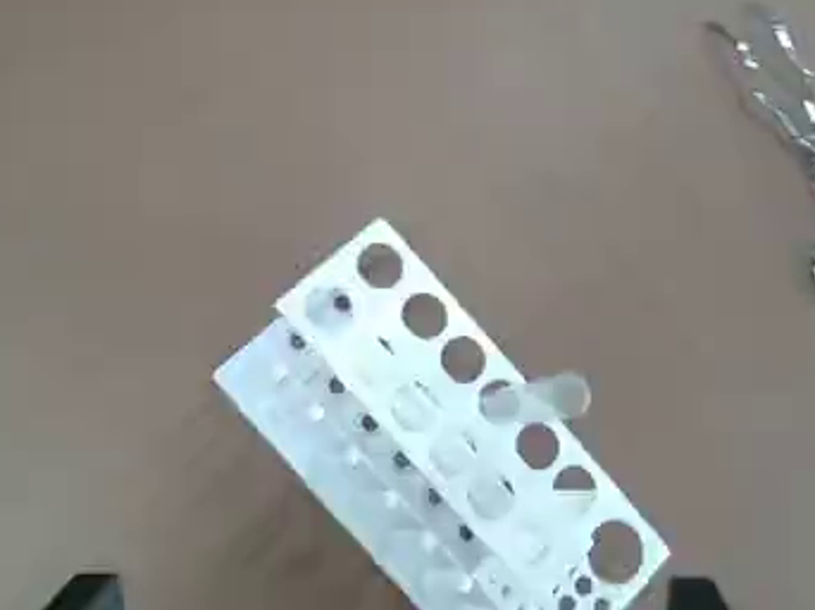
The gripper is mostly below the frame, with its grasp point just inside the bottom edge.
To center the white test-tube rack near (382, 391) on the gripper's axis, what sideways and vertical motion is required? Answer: The gripper should go 1.1 in left and 1.2 in down.
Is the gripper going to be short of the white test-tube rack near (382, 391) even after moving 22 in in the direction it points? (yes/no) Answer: no
